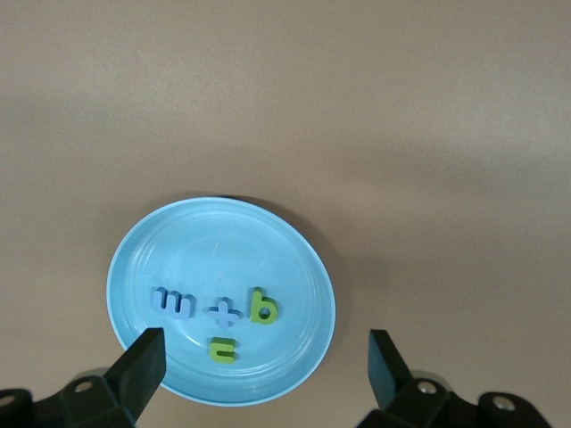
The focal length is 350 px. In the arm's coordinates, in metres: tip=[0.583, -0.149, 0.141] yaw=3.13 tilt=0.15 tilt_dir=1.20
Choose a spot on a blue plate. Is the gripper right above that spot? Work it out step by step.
Blue plate: at (294, 259)
Where the gripper would land: (284, 253)
Gap right in the image ≈ 0.009 m
Gap up in the image ≈ -0.005 m
Image right, in the arm's axes = (cos(yaw), sin(yaw)) = (cos(3.13), sin(3.13)) = (-1.000, 0.012)
Image up, in the arm's axes = (-sin(yaw), cos(yaw)) = (-0.012, -1.000)
Move = gap right × image right + gap up × image up = 0.009 × (-1.000, 0.012) + (-0.005) × (-0.012, -1.000) = (-0.009, 0.005) m
Target = tip + move = (0.583, -0.149) + (-0.009, 0.005) = (0.574, -0.144) m
Length of the move = √((-0.009)² + 0.005²) = 0.010 m
Lined up (within 0.02 m)? 0.010 < 0.02, so yes
